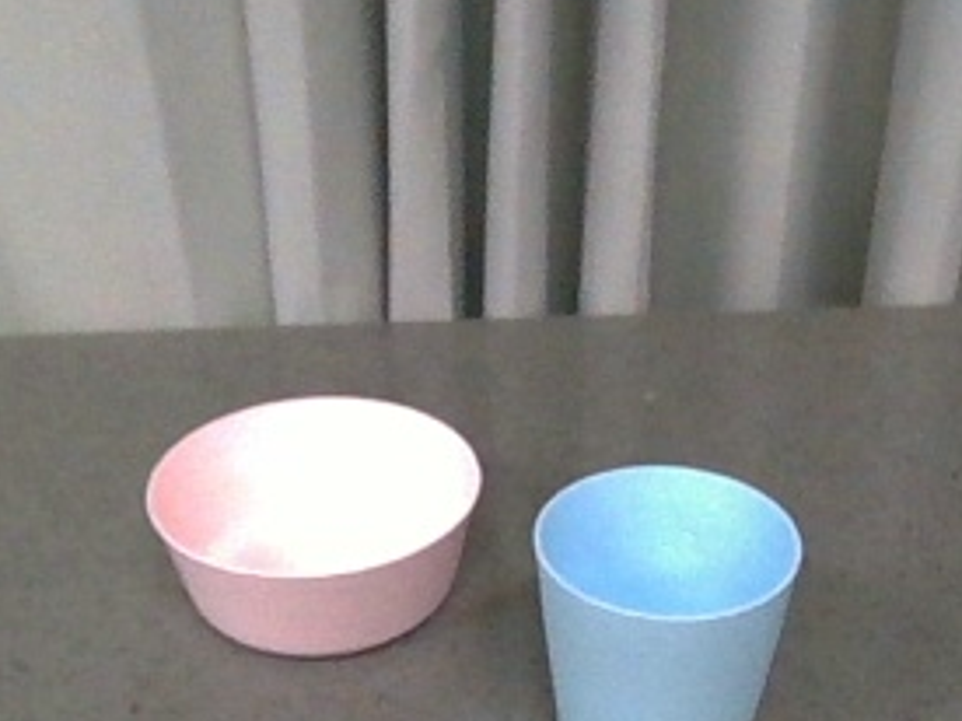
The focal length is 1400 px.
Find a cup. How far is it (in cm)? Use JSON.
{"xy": [669, 561], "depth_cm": 44.8}
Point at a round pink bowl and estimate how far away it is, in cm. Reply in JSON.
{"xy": [306, 516], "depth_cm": 56.1}
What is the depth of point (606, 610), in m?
0.381
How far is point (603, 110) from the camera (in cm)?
67.0
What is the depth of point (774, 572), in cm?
41.3
